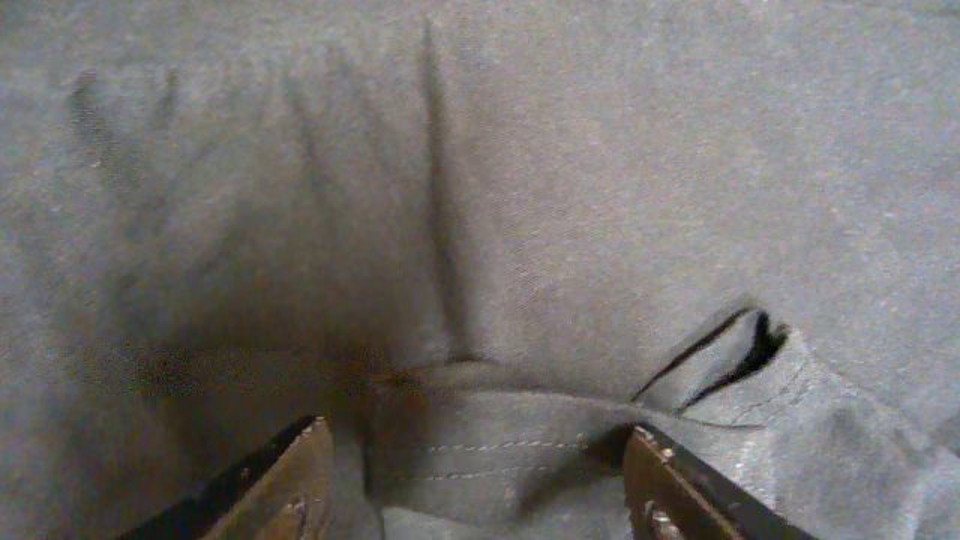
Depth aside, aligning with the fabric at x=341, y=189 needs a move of 35 mm to the left and 37 mm up.
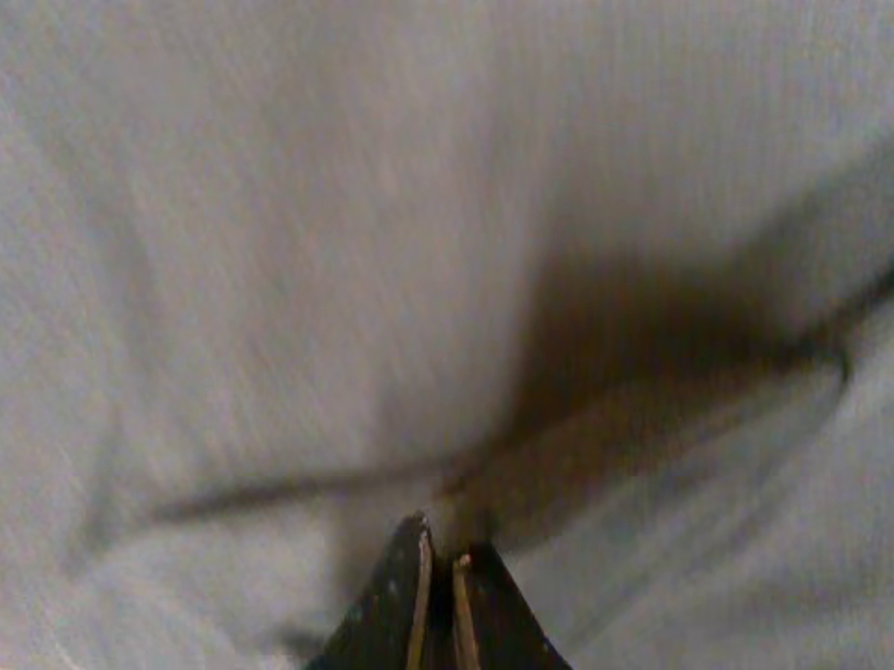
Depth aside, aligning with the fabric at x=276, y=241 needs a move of 39 mm to the left and 30 mm up.
